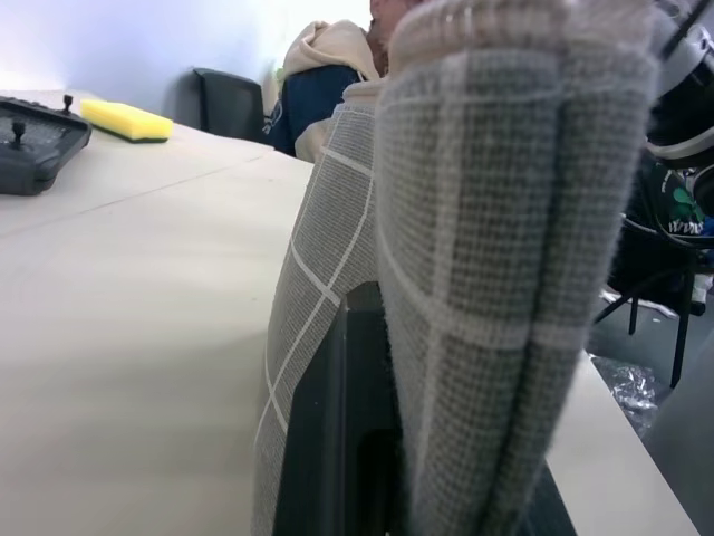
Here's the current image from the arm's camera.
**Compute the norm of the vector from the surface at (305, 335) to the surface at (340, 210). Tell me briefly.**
Roughly 1.4 in.

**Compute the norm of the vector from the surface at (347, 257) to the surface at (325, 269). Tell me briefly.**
Roughly 0.4 in.

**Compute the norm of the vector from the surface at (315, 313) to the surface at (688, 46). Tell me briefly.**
Roughly 10.9 in.

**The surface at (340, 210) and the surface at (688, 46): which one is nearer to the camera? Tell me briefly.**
the surface at (340, 210)

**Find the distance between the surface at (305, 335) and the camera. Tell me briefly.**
Around 4.6 in.

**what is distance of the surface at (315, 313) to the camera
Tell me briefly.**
Around 4.5 in.

